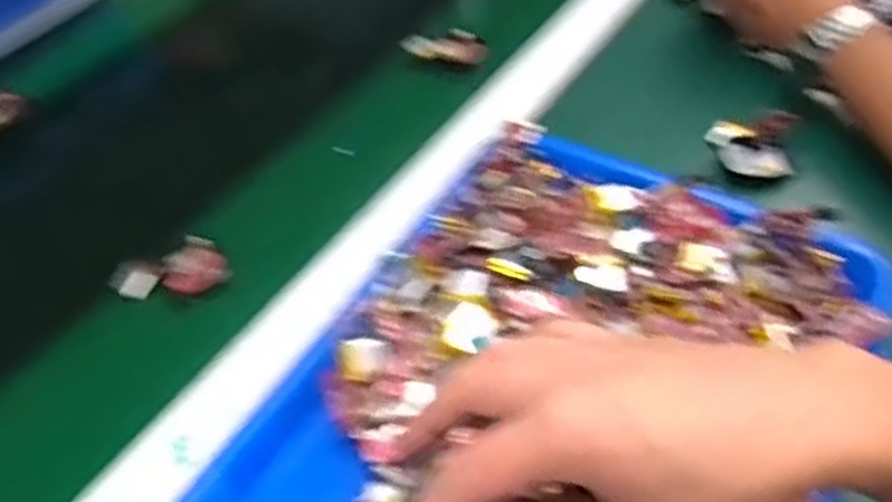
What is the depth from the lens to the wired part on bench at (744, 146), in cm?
56.8
